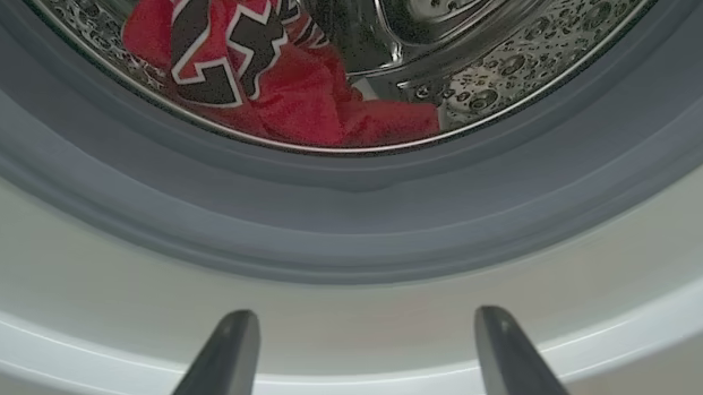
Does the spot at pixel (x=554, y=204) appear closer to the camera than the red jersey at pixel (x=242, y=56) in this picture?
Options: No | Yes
Yes
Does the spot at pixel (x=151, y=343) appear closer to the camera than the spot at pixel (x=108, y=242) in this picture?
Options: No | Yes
No
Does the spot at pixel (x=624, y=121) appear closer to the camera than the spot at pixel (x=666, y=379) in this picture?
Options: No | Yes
Yes
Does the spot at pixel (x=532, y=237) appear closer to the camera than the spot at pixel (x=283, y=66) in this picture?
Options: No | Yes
Yes
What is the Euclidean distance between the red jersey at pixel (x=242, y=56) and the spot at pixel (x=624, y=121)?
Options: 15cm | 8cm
15cm
